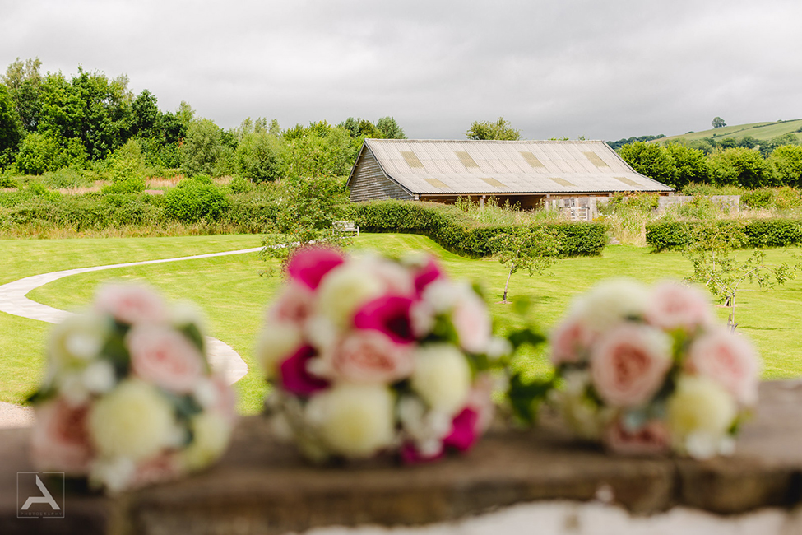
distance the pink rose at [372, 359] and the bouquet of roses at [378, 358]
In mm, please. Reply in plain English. Straight line: 7 mm.
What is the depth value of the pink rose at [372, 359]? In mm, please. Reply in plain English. The pink rose at [372, 359] sits about 867 mm away.
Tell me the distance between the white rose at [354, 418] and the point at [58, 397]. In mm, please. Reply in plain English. Best guess: 303 mm.
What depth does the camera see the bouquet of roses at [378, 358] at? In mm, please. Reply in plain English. It's roughly 867 mm from the lens.
